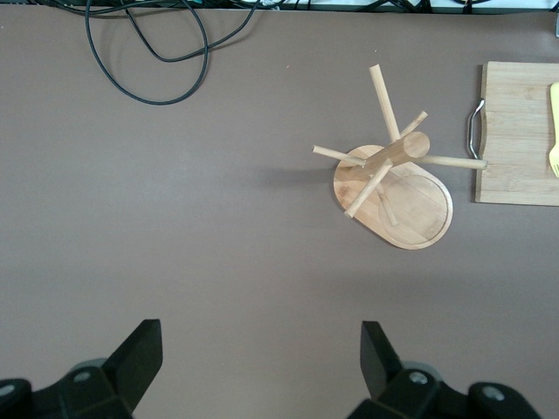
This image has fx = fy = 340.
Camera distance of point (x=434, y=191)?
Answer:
58.4 cm from the camera.
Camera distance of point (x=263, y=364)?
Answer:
60.8 cm from the camera.
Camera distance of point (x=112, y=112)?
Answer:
60.5 cm from the camera.
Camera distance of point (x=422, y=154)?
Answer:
30.7 cm from the camera.
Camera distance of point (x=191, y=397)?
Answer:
61.3 cm from the camera.
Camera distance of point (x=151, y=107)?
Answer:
60.3 cm from the camera.
